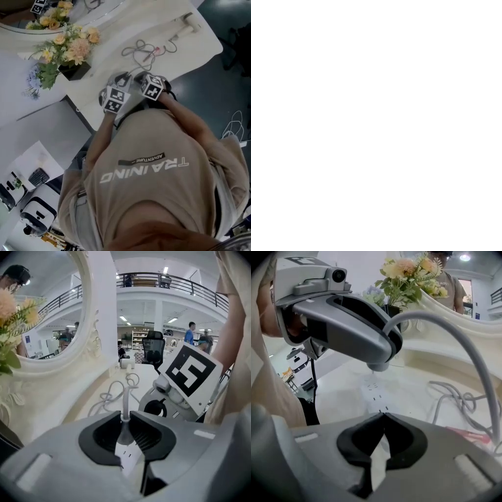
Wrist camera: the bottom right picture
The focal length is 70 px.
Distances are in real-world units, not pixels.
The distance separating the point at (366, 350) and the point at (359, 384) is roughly 7.2 inches.
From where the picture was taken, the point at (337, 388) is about 9.7 inches away.
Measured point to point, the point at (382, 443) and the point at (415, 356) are 12.7 inches apart.
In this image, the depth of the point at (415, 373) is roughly 8.7 inches.
